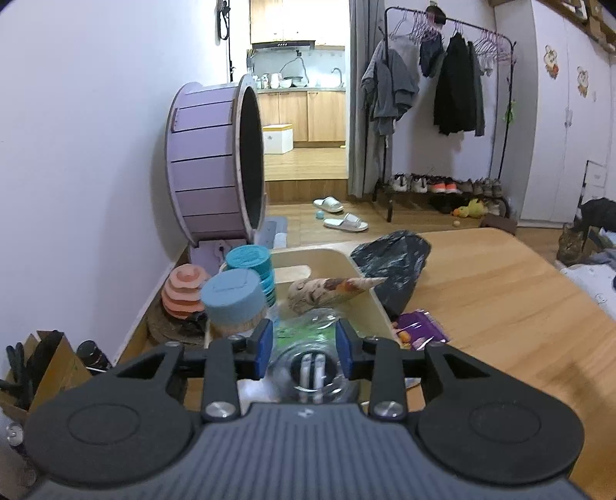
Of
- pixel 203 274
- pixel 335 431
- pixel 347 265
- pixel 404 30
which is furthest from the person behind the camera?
pixel 404 30

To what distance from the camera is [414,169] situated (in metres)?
1.92

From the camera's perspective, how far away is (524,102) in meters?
1.32

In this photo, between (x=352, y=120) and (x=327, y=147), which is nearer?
(x=352, y=120)

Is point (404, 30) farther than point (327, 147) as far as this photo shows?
No

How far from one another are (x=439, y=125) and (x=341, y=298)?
1997 millimetres

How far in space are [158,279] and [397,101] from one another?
156.2cm

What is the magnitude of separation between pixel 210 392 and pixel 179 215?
1.06 meters

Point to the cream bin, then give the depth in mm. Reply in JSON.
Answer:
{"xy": [362, 295], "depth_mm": 255}

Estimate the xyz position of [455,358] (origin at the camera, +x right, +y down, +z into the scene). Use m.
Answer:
(0.050, 0.033, 0.083)

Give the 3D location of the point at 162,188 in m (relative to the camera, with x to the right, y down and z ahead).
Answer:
(-0.610, -0.305, 1.098)

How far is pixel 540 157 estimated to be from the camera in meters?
1.40

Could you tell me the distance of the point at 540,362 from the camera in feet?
0.73

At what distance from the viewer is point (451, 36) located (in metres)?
1.33

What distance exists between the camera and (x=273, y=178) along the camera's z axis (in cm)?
208.6

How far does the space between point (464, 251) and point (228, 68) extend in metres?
2.38

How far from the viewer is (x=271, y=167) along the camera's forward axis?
2408mm

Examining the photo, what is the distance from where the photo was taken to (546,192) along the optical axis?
1.54 m

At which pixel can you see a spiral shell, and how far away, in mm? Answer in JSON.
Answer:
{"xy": [331, 290], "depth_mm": 265}
